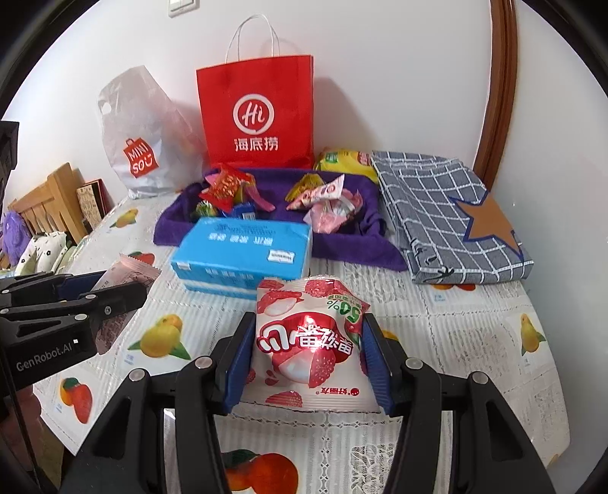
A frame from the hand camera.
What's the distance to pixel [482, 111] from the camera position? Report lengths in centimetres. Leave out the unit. 39.4
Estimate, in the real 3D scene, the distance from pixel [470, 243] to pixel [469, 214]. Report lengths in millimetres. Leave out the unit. 87
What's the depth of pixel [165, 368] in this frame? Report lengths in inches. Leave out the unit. 7.6
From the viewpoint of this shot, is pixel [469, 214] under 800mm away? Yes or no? yes
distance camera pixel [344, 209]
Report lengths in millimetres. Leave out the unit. 333
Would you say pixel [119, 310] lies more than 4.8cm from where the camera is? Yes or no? yes
